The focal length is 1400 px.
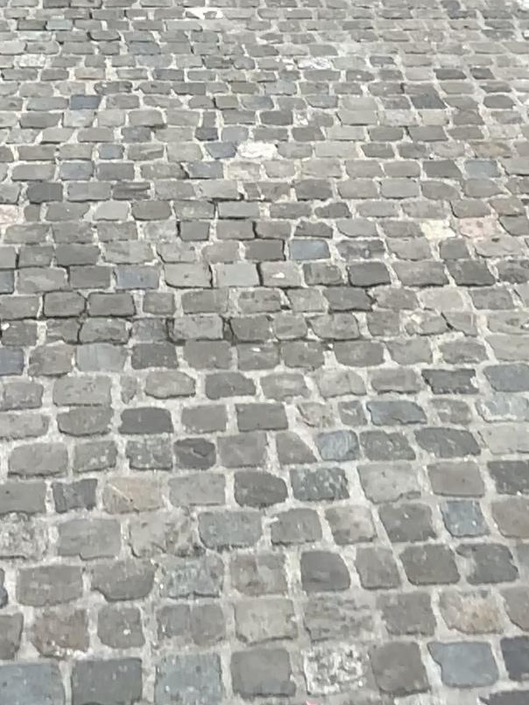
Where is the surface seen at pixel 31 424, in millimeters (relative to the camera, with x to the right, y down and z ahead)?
(-409, 123, 2509)

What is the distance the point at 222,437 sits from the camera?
2.50 meters

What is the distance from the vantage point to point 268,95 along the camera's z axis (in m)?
3.77

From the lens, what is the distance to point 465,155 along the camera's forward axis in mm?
3489

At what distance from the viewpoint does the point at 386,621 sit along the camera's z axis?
6.95 feet

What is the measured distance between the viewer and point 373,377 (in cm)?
267

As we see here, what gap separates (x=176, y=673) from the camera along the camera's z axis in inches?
79.7

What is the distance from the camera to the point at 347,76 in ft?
12.8

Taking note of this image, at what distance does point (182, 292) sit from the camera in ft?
9.55

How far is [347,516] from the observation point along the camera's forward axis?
2.32 metres
